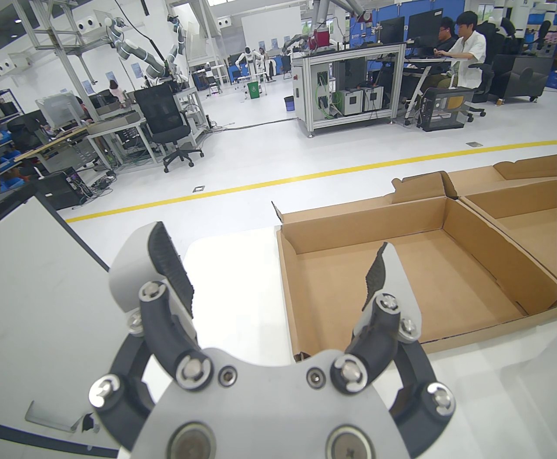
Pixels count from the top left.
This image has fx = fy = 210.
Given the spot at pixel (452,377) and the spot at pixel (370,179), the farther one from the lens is the spot at pixel (370,179).
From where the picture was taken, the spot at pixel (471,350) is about 0.23m away.
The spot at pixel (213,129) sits 4.01m from the camera.
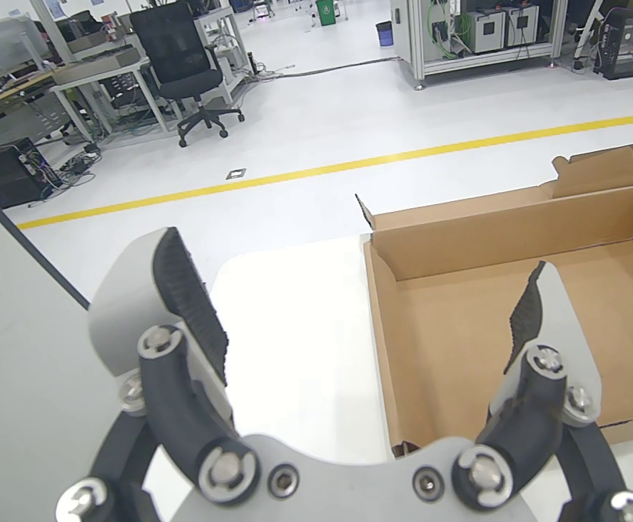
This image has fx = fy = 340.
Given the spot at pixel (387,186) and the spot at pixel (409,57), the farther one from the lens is the spot at pixel (409,57).
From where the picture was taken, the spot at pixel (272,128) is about 2.83m away.
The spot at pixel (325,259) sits 0.48m from the camera.
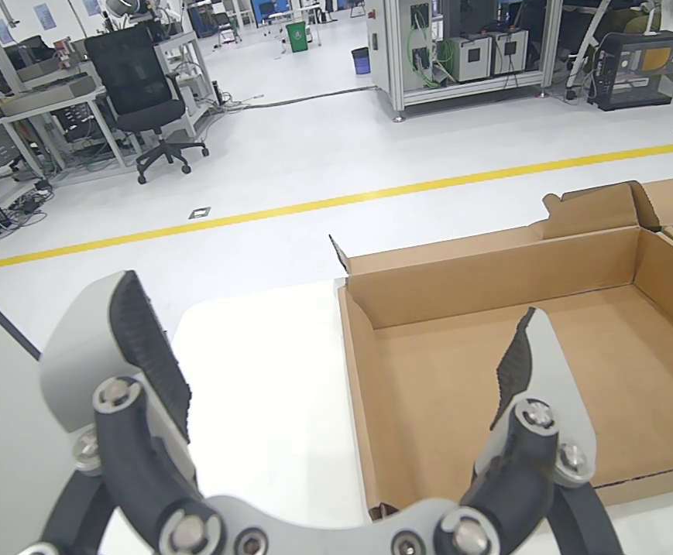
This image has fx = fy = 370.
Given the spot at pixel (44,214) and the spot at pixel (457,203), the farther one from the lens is the spot at pixel (44,214).
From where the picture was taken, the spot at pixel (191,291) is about 1.73m away.
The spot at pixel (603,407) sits 0.29m from the camera.
